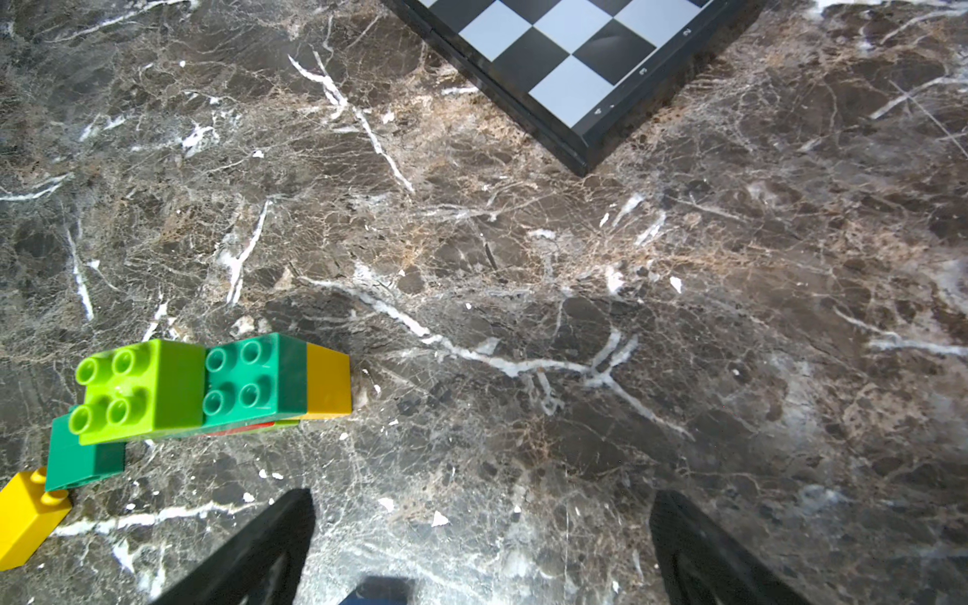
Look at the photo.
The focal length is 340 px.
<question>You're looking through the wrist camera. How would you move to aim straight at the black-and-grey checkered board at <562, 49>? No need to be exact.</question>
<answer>Slide 5 centimetres right and 12 centimetres up.</answer>
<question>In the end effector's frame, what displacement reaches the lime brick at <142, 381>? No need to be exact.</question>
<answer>Looks like 12 centimetres left, 1 centimetre up and 4 centimetres forward.</answer>
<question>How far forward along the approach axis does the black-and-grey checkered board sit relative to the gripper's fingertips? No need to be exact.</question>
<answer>17 centimetres or so.</answer>
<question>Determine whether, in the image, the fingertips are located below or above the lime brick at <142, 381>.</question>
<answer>In the image, the fingertips are below the lime brick at <142, 381>.</answer>
